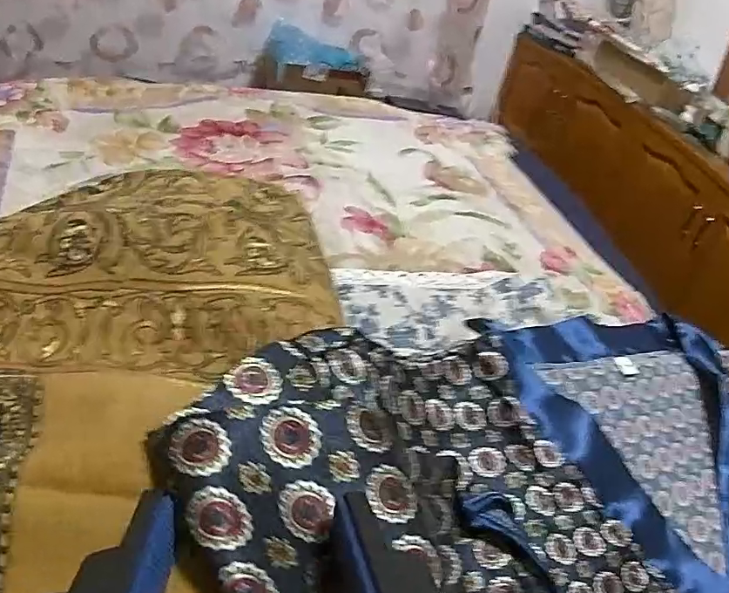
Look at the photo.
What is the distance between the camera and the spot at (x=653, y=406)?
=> I'd estimate 30.0cm.
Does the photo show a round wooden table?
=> no
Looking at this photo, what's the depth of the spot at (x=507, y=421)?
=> 24.3cm from the camera.
